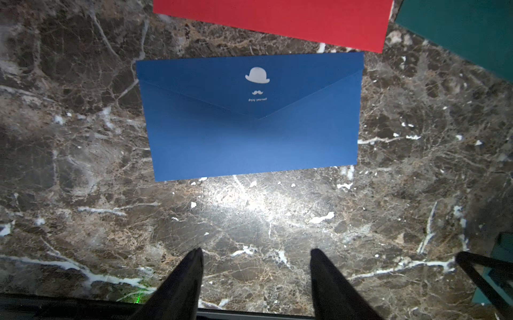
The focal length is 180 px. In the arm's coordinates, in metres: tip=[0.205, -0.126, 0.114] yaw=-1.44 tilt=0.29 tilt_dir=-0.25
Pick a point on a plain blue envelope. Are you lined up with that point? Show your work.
Plain blue envelope: at (262, 114)
Spot straight below the gripper: (241, 183)
Error right in the image ~ 0.021 m
Error up in the image ~ 0.070 m
Image right, in the arm's axes = (cos(yaw), sin(yaw)) = (cos(-1.44), sin(-1.44)) = (0.130, -0.991)
Image up, in the arm's axes = (-sin(yaw), cos(yaw)) = (0.991, 0.130)
Move = error right * image right + error up * image up = 0.021 * (0.130, -0.991) + 0.070 * (0.991, 0.130) = (0.072, -0.012) m
Goal = tip + move = (0.205, -0.126) + (0.072, -0.012) = (0.277, -0.138) m
Distance to move = sqrt(0.072**2 + (-0.012)**2) = 0.073 m
Lined up (within 0.02 m)? 0.073 >= 0.02, so no
